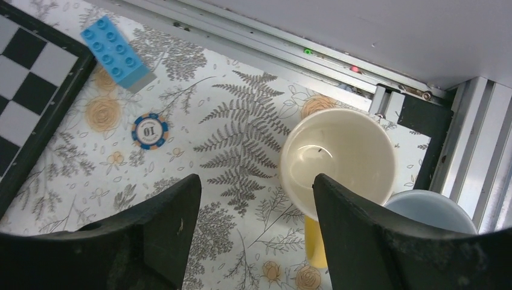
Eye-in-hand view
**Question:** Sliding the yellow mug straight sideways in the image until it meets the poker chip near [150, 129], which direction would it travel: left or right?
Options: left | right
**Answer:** left

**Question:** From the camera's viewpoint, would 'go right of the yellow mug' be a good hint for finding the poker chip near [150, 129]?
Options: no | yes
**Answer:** no

